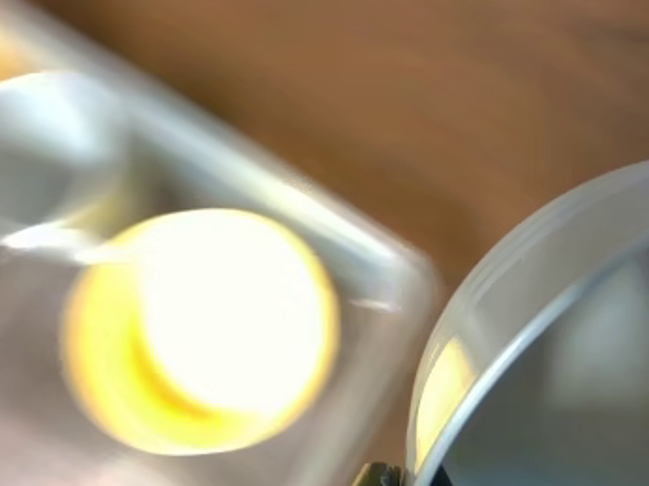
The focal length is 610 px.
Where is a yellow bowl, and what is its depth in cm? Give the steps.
Pixel: (199, 329)
Edges: (200, 211), (200, 453)
Size in the image = 453 − 211 = 242 px
Real size ≈ 11.9 cm
Distance = focal length × real size ÷ size in the image = 610 × 11.9 ÷ 242 = 30.0 cm
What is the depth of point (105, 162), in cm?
27.7
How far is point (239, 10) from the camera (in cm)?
38.6
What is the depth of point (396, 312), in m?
0.356
